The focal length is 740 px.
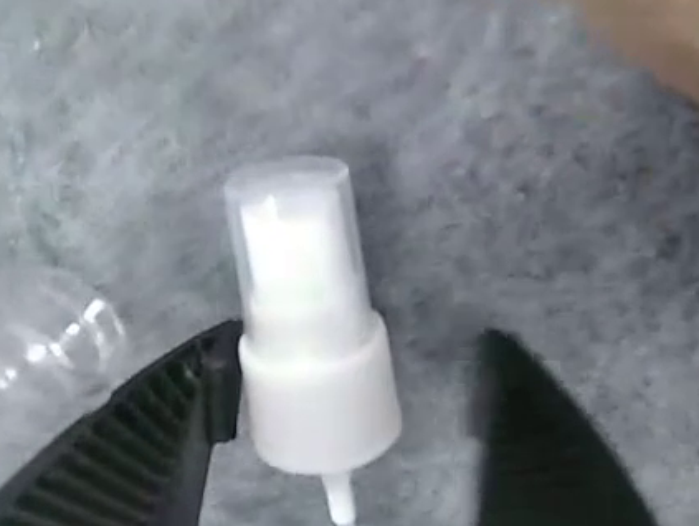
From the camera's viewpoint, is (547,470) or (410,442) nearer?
(547,470)

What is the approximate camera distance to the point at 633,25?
0.102 metres

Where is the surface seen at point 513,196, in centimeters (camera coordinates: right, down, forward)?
(2.4, -1.0, 11.3)

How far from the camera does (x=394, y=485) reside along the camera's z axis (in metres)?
0.135

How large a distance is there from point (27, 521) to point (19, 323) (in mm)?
41

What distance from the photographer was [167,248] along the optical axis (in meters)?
0.114

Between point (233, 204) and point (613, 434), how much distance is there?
79mm

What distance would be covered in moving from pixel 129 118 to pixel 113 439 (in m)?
0.045

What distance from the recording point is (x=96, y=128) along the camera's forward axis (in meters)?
0.105

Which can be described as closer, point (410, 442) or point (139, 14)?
point (139, 14)

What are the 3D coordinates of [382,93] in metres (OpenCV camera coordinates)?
(0.005, -0.024, 0.105)

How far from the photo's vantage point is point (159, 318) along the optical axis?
11.9 centimetres

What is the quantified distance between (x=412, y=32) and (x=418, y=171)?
0.020 m

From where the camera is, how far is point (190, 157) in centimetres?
10.8

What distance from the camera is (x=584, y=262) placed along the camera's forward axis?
0.118 meters

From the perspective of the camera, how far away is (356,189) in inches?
4.37

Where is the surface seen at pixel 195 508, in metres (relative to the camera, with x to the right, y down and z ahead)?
(-0.022, 0.035, 0.106)

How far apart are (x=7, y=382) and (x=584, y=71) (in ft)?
0.336

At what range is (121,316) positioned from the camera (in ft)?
0.388

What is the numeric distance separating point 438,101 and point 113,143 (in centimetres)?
4.7
